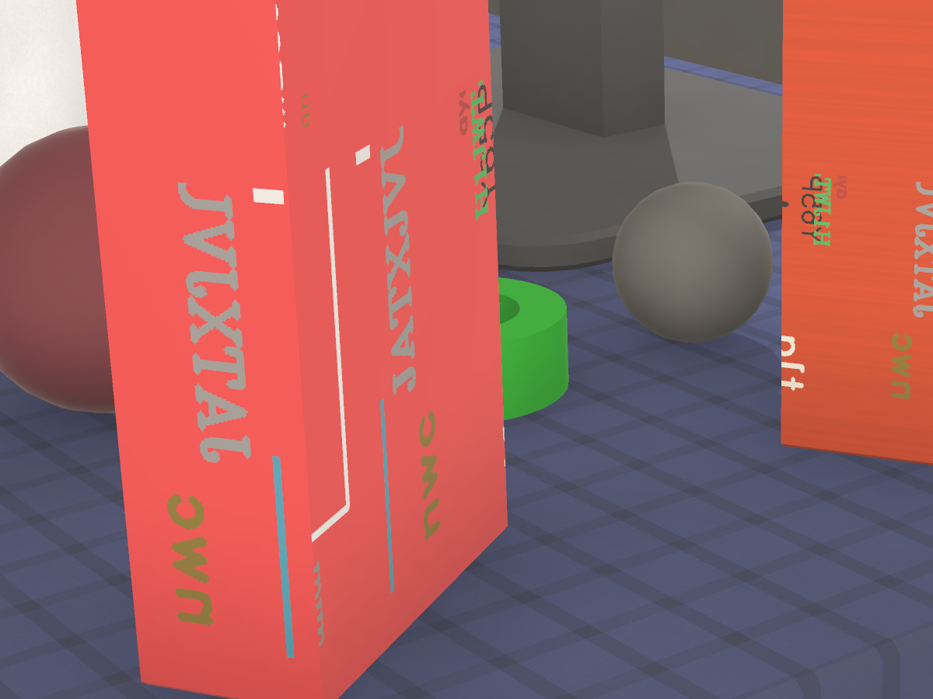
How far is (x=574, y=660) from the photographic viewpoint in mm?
429

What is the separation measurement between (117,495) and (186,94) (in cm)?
15.1

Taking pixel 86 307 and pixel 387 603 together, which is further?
pixel 86 307

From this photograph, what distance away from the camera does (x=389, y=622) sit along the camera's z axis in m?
0.434

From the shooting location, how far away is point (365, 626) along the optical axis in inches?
16.71

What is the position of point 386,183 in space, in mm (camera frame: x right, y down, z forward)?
(-14, -29, 415)

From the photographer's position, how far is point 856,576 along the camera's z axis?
1.501 feet

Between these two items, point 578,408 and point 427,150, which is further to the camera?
point 578,408

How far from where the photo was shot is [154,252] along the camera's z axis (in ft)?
1.294

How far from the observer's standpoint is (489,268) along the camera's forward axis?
1.517 feet

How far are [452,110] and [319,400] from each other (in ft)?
0.230

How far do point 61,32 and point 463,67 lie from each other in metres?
0.280

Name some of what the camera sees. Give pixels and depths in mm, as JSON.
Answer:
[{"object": "ball", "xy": [692, 262], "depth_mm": 567}]

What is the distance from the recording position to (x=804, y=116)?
19.49 inches

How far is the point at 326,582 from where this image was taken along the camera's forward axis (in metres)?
0.408

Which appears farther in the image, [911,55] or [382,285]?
[911,55]

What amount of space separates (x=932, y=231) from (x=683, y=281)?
8.9 cm

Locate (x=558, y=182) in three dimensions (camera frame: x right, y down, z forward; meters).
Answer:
(0.027, -0.050, 0.700)
